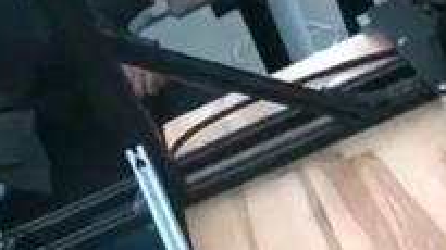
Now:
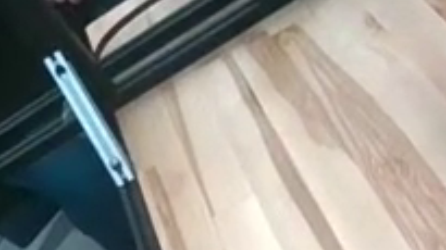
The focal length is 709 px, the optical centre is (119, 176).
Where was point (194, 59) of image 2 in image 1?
[267, 171]
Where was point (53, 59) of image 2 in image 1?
[134, 151]
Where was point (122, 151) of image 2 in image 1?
[188, 248]
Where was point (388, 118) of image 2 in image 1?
out of view
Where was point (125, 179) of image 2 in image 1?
out of view
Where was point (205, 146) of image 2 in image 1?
out of view
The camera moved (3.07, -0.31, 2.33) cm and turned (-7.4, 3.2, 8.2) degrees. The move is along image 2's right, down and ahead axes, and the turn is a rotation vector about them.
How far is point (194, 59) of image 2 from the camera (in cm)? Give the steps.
Match in image 1: (267, 171)
Lens distortion: small
With the camera's turn undone = (267, 171) rotated by (7.4, -3.2, -8.2) degrees = (219, 61)
Shift in x = 219 - 194 = 25 px
Pixels from centre = 219 - 119 = 100 px
Depth = (focal length · move right - pixels from centre · move ahead) / shift = (709 · 3.07 - 100 · 2.33) / 25 = (2176.63 - 233) / 25 = 1943.63 / 25 = 77.7 cm
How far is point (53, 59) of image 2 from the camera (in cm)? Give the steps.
Match in image 1: (134, 151)
Lens distortion: small
With the camera's turn undone = (134, 151) rotated by (7.4, -3.2, -8.2) degrees = (84, 60)
Shift in x = 84 - 53 = 31 px
Pixels from centre = 84 - 119 = -35 px
Depth = (focal length · move right - pixels from centre · move ahead) / shift = (709 · 3.07 - (-35) · 2.33) / 31 = (2176.63 - (-81.55)) / 31 = 2258.18 / 31 = 72.8 cm
